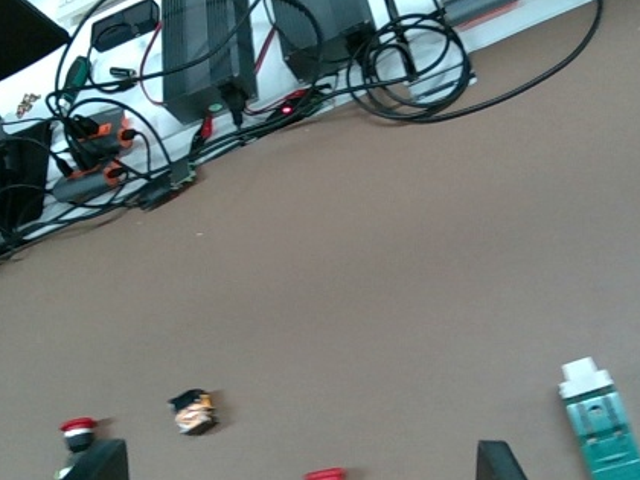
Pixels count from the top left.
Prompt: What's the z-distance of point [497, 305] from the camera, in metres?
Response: ~0.580 m

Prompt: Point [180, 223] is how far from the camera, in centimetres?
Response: ~78.7 cm

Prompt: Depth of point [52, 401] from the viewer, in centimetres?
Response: ~76.2 cm

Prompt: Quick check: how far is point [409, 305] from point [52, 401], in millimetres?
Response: ~478 mm

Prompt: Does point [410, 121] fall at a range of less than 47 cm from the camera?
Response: nope

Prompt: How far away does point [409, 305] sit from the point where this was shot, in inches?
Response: ~24.3 in

